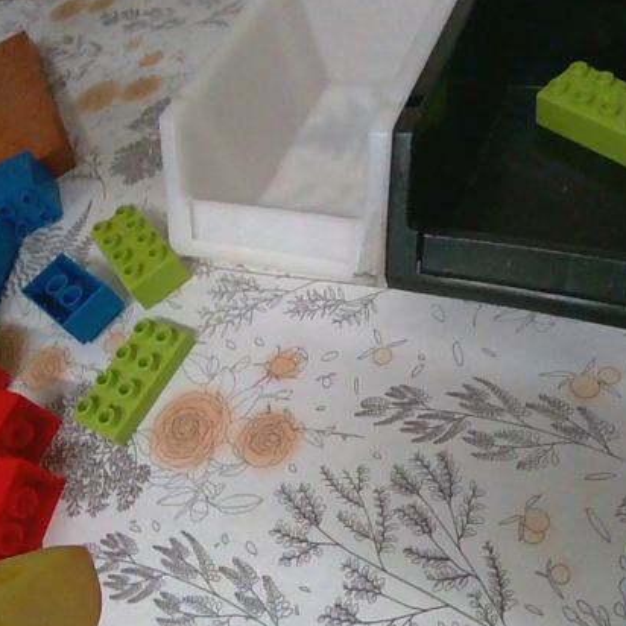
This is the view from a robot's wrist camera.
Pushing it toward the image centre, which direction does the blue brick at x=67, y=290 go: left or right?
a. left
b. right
b
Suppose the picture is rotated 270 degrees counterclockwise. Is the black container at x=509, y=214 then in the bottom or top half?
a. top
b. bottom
b
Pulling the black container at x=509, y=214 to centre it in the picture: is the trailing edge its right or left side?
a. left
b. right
b
